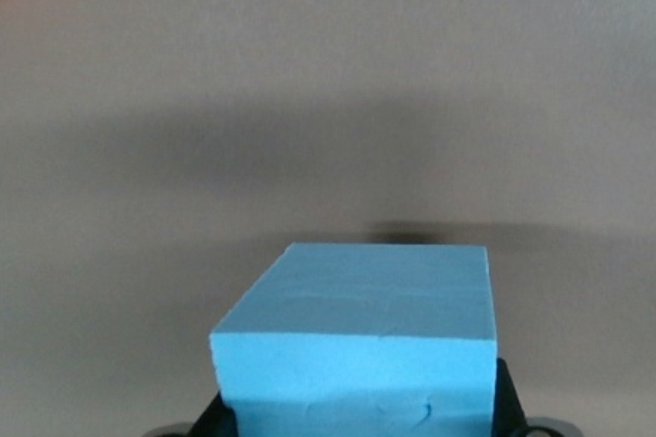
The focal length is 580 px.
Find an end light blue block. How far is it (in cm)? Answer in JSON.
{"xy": [354, 358], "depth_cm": 12.1}
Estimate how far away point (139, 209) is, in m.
0.22
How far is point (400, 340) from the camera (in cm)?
11.9
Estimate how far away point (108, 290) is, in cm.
23.3
